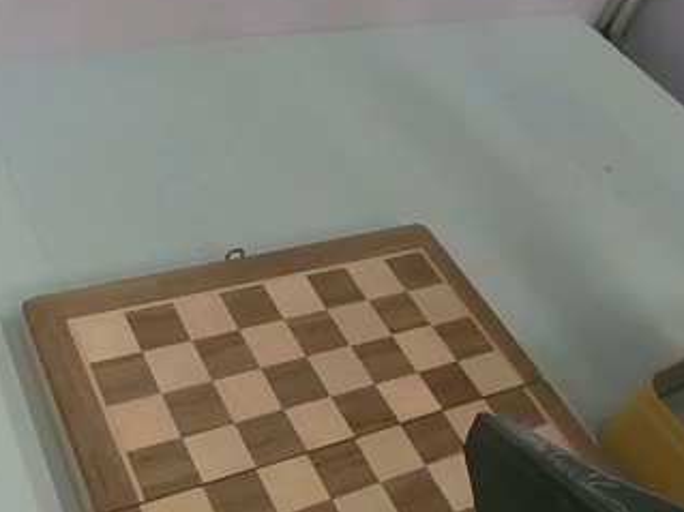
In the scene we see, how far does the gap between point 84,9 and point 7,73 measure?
0.080 meters

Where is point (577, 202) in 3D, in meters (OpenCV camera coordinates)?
(0.192, -0.043, 0.727)

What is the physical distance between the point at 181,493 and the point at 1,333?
15.1cm

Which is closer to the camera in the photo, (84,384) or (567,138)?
(84,384)

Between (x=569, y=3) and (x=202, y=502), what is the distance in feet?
2.496

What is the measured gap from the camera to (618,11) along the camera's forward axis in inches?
39.80

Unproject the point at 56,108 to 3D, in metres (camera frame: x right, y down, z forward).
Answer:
(-0.213, -0.111, 0.614)

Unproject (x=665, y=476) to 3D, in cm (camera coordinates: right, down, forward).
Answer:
(18.7, 13.0, 50.6)

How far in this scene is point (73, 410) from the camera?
0.417 metres

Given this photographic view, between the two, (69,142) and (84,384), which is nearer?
(84,384)

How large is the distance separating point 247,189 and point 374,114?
6.54 inches

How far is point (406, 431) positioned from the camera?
1.550 feet

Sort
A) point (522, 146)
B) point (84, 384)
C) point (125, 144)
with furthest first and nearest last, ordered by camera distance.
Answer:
point (522, 146) → point (125, 144) → point (84, 384)

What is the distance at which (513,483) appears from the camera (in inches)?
4.98

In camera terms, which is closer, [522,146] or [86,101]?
[86,101]

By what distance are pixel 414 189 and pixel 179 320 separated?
26.0cm

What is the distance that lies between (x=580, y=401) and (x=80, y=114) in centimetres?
40.8

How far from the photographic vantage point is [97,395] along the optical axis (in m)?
0.428

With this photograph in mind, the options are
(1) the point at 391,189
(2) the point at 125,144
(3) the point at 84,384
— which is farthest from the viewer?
(1) the point at 391,189

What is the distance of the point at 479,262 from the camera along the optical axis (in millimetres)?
633

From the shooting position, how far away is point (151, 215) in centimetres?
56.5

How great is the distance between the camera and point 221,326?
19.19 inches

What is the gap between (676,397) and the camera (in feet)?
1.931
